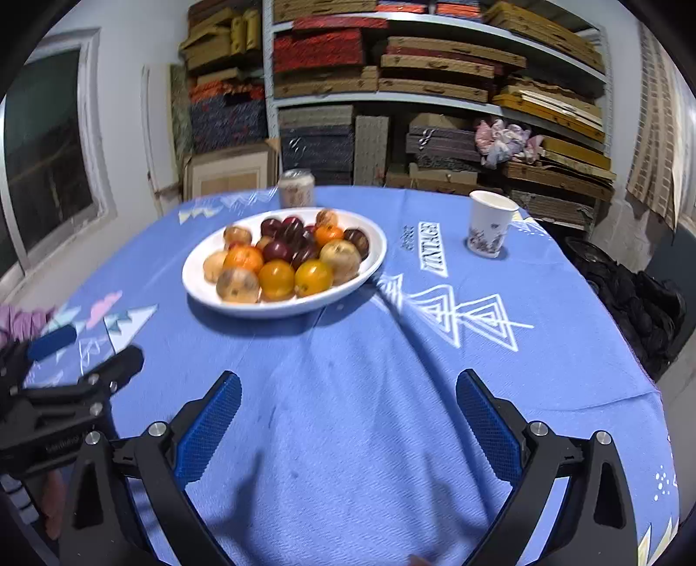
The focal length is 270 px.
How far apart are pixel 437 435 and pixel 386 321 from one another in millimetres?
123

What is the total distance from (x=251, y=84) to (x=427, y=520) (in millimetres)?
2227

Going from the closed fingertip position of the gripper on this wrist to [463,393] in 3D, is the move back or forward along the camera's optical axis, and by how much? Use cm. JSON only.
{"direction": "back", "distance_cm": 2.8}

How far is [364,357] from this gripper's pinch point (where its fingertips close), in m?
0.095

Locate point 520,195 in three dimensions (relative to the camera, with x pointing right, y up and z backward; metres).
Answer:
(0.842, 0.499, -1.055)

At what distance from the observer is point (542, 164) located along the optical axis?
930 millimetres

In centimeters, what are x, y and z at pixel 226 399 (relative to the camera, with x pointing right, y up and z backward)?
(-4.9, -4.1, -9.4)

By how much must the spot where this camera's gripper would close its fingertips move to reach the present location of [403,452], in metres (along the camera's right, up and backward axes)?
(0.035, -0.066, -0.025)

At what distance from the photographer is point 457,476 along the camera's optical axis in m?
0.135

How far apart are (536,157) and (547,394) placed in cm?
129.5

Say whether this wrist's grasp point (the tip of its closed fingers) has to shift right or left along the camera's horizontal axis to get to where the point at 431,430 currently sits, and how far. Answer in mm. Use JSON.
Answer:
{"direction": "right", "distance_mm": 56}

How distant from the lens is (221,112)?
1.181m

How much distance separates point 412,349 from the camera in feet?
0.748

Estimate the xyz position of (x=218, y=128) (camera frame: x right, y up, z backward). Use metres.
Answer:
(-0.794, 1.020, -1.239)

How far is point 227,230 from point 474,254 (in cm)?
35.8

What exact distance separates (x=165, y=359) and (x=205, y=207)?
477 millimetres

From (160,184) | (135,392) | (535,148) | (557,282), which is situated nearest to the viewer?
(135,392)

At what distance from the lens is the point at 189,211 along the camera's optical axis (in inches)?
22.03

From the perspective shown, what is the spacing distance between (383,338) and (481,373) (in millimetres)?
93

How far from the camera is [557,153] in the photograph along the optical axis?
86.9 centimetres

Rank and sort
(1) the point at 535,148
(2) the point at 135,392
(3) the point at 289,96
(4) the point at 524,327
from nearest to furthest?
1. (2) the point at 135,392
2. (4) the point at 524,327
3. (1) the point at 535,148
4. (3) the point at 289,96

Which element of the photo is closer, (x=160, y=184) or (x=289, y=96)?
(x=289, y=96)

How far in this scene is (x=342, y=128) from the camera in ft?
3.781

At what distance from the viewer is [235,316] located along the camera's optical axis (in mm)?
240

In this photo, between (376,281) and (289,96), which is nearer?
(376,281)

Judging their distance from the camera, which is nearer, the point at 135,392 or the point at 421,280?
the point at 135,392

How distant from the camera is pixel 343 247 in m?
0.286
